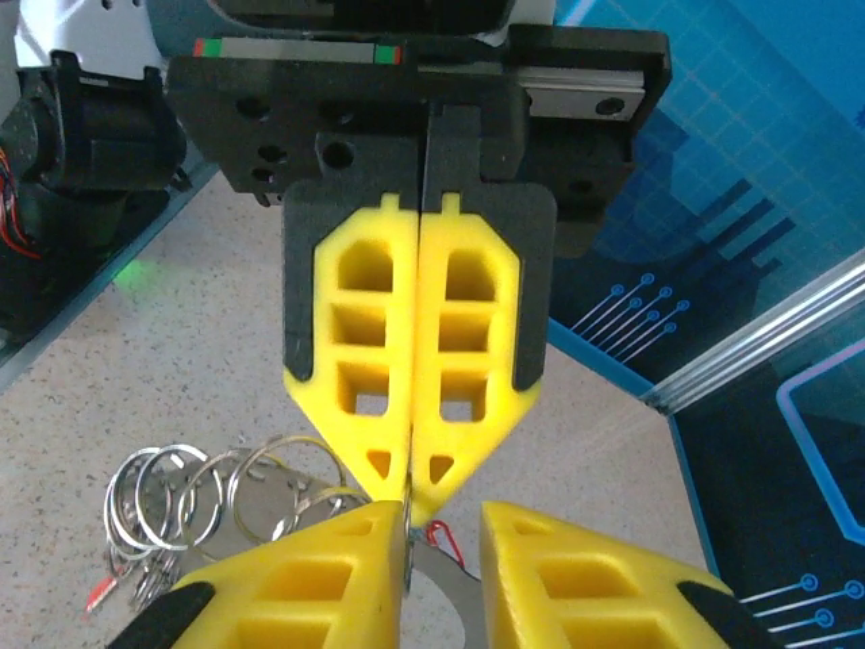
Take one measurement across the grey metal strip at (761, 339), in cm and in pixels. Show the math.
True span: about 5.5 cm
Endpoints: (751, 322), (772, 355)
Span in pixels = sqrt((772 - 751)^2 + (355 - 322)^2) = 39 px
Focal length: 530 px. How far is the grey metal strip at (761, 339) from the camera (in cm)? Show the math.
Depth = focal length * true span / span in pixels = 530 * 5.5 / 39 = 74.7 cm
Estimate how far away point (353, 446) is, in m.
0.103
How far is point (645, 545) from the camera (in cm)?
58.9
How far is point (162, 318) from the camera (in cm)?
41.1
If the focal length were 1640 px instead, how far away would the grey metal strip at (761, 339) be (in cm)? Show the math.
Depth = focal length * true span / span in pixels = 1640 * 5.5 / 39 = 231.3 cm
